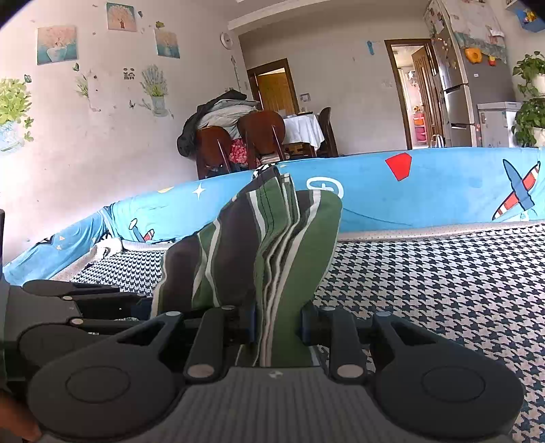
Operator: Which has the lower depth value, the spot at 298,47 or the spot at 227,115? Use a full sentence.
Robot: The nearer to the camera, of the spot at 298,47 and the spot at 227,115, is the spot at 227,115.
Operator: Which has the lower depth value, the spot at 75,347 or the spot at 204,279? Use a full sentence.
Robot: The nearer to the camera, of the spot at 75,347 and the spot at 204,279, is the spot at 75,347.
Operator: Which has the lower depth value, the spot at 462,301 or the spot at 283,77? Use a full sentence.
Robot: The nearer to the camera, of the spot at 462,301 and the spot at 283,77, is the spot at 462,301.
